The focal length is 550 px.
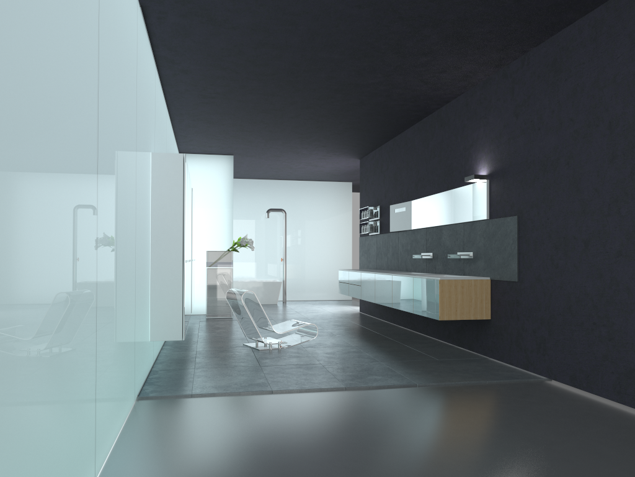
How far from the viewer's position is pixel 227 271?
1224cm

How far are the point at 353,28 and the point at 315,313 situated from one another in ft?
27.6

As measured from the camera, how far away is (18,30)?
1924 millimetres

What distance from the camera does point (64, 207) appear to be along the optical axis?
256cm

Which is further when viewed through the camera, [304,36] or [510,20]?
[304,36]

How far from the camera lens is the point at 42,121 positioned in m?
2.21

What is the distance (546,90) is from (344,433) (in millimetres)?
4426

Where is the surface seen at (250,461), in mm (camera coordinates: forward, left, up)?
(3670, 449, -1404)

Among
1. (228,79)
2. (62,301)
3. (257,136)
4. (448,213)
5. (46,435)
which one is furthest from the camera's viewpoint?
(257,136)

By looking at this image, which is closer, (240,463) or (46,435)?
(46,435)

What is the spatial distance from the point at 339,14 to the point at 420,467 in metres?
4.29

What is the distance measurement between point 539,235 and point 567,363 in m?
1.45

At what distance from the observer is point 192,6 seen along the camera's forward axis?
211 inches

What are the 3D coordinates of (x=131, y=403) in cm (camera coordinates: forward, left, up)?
(492, 166, -137)

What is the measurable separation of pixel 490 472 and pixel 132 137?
3.89m

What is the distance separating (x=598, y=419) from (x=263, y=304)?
11827 mm

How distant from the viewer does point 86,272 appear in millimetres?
3032

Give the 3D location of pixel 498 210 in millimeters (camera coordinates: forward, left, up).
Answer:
(7168, -2365, 524)

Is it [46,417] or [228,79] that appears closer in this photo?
[46,417]

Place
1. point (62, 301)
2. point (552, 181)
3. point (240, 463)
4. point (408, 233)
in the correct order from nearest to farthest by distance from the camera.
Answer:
point (62, 301) < point (240, 463) < point (552, 181) < point (408, 233)

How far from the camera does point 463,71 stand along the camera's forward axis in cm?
723

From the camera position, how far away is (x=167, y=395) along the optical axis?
5343 mm

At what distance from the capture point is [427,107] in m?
8.95
